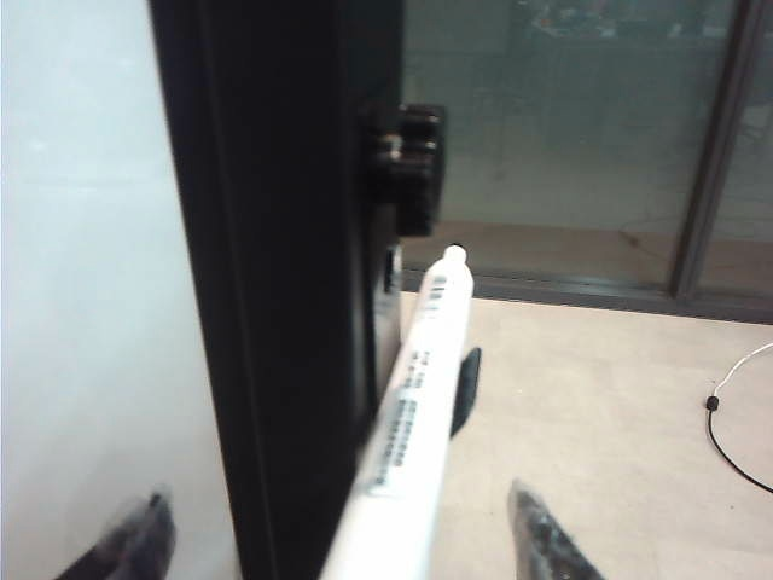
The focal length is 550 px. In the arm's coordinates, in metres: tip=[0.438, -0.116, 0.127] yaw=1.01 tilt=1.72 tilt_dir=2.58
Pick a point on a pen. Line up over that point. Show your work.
Pen: at (411, 410)
Spot straight below the gripper: (342, 502)
Gap right in the image ≈ 0.012 m
Gap up in the image ≈ 0.012 m
Image right, in the arm's axes = (cos(yaw), sin(yaw)) = (cos(1.01), sin(1.01)) = (0.532, 0.847)
Image up, in the arm's axes = (-sin(yaw), cos(yaw)) = (-0.847, 0.532)
Move = gap right × image right + gap up × image up = 0.012 × (0.532, 0.847) + 0.012 × (-0.847, 0.532) = (-0.004, 0.017) m
New position = tip + move = (0.438, -0.116) + (-0.004, 0.017) = (0.434, -0.099) m
Length of the move = √((-0.004)² + 0.017²) = 0.017 m
Already lined up (within 0.02 m)? 0.017 < 0.02, so yes
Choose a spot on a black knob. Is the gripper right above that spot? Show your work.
Black knob: at (406, 157)
Spot straight below the gripper: (342, 502)
Gap right in the image ≈ 0.009 m
Gap up in the image ≈ 0.012 m
Image right, in the arm's axes = (cos(yaw), sin(yaw)) = (cos(1.01), sin(1.01)) = (0.532, 0.847)
Image up, in the arm's axes = (-sin(yaw), cos(yaw)) = (-0.847, 0.532)
Move = gap right × image right + gap up × image up = 0.009 × (0.532, 0.847) + 0.012 × (-0.847, 0.532) = (-0.005, 0.014) m
New position = tip + move = (0.438, -0.116) + (-0.005, 0.014) = (0.433, -0.102) m
Length of the move = √((-0.005)² + 0.014²) = 0.015 m
Lined up (within 0.02 m)? 0.015 < 0.02, so yes
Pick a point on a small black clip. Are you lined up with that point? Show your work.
Small black clip: at (464, 393)
Spot straight below the gripper: (342, 502)
Gap right in the image ≈ 0.023 m
Gap up in the image ≈ 0.025 m
Image right, in the arm's axes = (cos(yaw), sin(yaw)) = (cos(1.01), sin(1.01)) = (0.532, 0.847)
Image up, in the arm's axes = (-sin(yaw), cos(yaw)) = (-0.847, 0.532)
Move = gap right × image right + gap up × image up = 0.023 × (0.532, 0.847) + 0.025 × (-0.847, 0.532) = (-0.009, 0.033) m
New position = tip + move = (0.438, -0.116) + (-0.009, 0.033) = (0.429, -0.083) m
Length of the move = √((-0.009)² + 0.033²) = 0.034 m
Lined up (within 0.02 m)? 0.034 ≥ 0.02, so no
